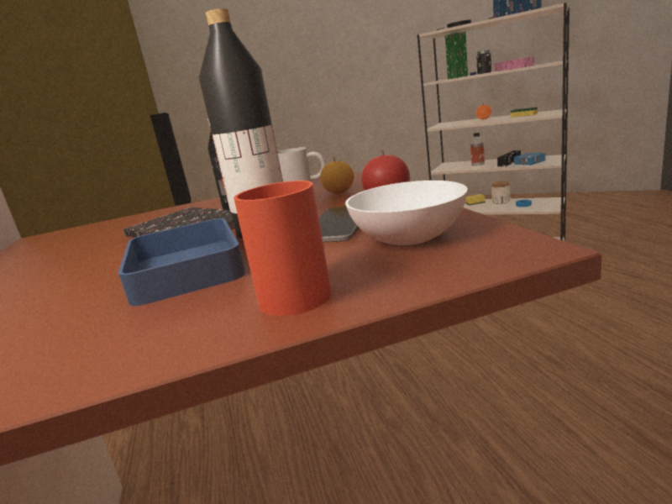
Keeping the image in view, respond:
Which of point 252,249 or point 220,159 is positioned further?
point 220,159

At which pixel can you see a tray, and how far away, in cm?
(181,271), 49.4 cm

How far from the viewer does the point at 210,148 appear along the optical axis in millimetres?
851

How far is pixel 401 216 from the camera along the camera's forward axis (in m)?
0.487

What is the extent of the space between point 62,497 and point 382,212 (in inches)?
33.35

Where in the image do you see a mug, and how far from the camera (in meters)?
[284,247], 0.390 meters

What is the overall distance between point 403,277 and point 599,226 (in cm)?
238.0

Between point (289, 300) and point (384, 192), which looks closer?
point (289, 300)

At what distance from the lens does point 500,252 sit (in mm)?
475

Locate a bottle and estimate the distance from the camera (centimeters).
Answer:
[237,112], 60.8 centimeters

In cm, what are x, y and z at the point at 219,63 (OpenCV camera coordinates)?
(-15.4, -24.9, 59.2)

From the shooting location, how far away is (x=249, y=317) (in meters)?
0.421

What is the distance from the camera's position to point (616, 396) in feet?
3.992

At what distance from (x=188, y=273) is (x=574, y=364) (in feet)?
4.212

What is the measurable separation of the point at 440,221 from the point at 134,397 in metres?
0.344

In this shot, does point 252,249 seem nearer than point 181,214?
Yes

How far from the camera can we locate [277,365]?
1.194ft

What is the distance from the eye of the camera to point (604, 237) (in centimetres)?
225.7

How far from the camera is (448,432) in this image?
118.8cm

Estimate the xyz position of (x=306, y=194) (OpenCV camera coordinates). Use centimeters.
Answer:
(-2.6, -5.0, 39.1)
